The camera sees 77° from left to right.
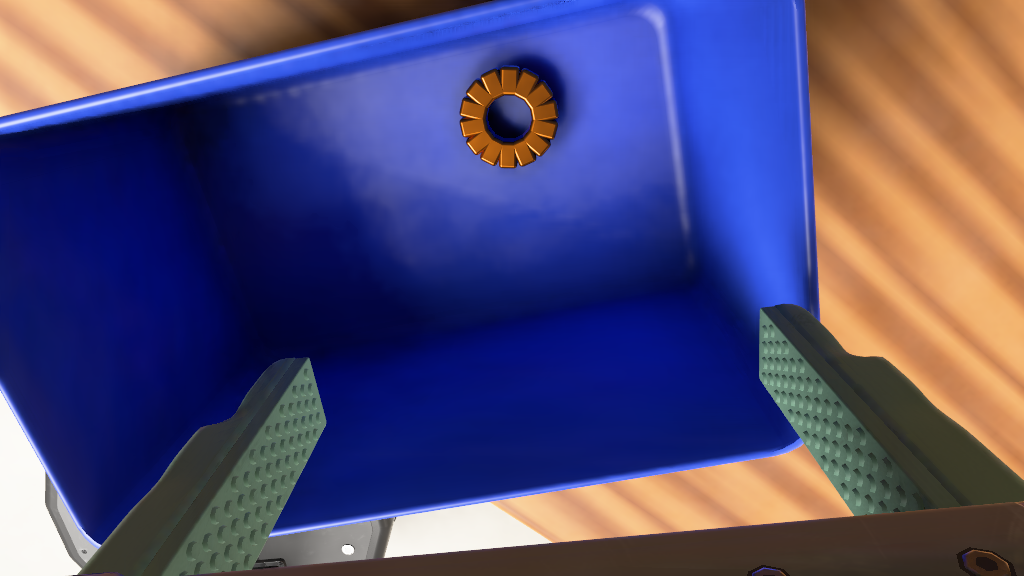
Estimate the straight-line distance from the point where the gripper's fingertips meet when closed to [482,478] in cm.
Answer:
5.1

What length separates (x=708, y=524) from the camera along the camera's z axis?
1.145 ft

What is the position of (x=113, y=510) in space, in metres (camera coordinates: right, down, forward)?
(-0.127, 0.071, 0.205)

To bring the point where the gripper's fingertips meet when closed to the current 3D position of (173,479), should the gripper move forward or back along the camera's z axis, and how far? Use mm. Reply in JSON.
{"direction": "back", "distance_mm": 44}

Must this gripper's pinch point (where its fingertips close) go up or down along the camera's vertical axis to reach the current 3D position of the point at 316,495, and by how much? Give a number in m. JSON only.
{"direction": "down", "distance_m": 0.046}

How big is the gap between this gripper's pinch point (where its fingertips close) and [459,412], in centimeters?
7.8

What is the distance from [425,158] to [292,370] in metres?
0.14

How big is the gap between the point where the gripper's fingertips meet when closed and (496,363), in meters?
0.10

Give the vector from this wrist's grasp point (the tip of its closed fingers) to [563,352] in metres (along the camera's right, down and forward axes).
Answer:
(0.015, 0.006, 0.096)

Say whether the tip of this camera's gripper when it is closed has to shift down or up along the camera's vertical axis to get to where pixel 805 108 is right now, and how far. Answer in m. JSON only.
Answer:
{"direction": "up", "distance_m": 0.060}

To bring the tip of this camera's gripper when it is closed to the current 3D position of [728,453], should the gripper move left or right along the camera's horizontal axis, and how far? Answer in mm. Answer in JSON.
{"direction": "right", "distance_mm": 55}

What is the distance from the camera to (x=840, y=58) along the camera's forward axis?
10.36 inches

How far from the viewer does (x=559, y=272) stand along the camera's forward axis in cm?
29.6

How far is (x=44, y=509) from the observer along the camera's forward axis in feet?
4.42

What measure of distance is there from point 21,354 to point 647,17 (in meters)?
0.24

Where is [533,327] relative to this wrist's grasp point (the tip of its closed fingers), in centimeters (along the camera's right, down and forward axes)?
(0.4, -0.2, 12.5)

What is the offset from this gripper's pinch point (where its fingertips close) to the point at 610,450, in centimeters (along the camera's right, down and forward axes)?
(2.4, 2.9, 3.1)

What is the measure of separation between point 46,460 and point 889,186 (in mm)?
327

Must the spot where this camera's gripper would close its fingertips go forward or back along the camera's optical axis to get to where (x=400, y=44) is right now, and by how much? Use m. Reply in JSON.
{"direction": "forward", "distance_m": 0.020}

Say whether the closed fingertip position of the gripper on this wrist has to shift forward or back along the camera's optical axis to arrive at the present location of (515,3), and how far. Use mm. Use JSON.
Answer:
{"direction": "back", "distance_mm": 23}
